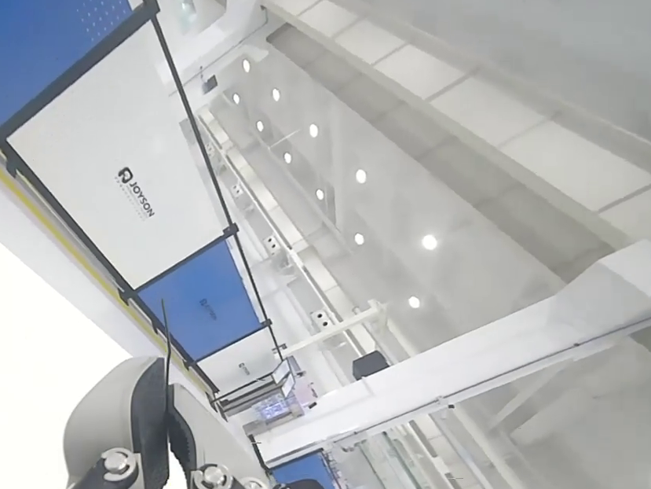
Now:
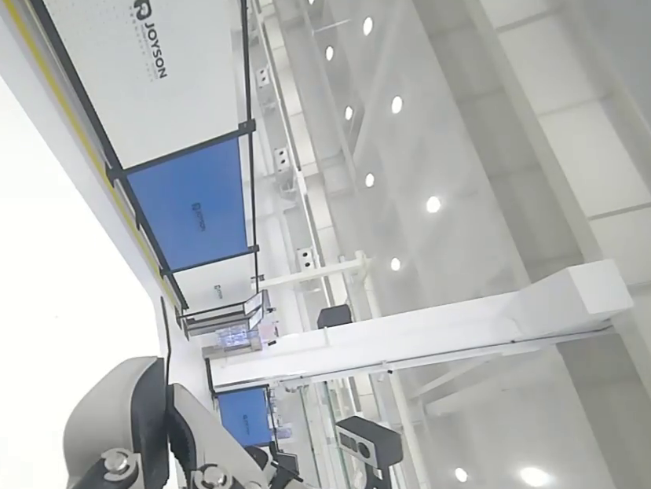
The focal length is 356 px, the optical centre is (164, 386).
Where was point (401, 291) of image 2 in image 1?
[431, 325]
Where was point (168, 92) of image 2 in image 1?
[158, 223]
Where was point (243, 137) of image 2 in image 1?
[230, 238]
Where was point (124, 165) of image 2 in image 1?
[134, 286]
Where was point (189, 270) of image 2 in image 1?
[211, 357]
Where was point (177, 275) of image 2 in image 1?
[201, 363]
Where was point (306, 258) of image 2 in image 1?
[322, 318]
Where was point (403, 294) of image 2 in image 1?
[434, 327]
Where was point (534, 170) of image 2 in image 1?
[515, 186]
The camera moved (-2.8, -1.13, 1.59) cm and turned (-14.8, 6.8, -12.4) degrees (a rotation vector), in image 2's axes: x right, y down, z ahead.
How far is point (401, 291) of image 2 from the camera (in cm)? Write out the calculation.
In image 1: (431, 325)
Lens distortion: small
With the camera's turn undone = (431, 325) rotated by (14.8, -6.8, 12.4) degrees = (399, 289)
Disparity in x = 399 - 401 = -2 px, too small to triangulate
Estimated depth ≈ 431.2 cm
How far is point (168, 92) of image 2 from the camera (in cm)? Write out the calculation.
In image 1: (158, 223)
Lens distortion: small
With the camera's turn undone = (158, 223) rotated by (14.8, -6.8, 12.4) degrees = (164, 92)
Disparity in x = 164 - 168 = -4 px, too small to triangulate
Estimated depth ≈ 193.1 cm
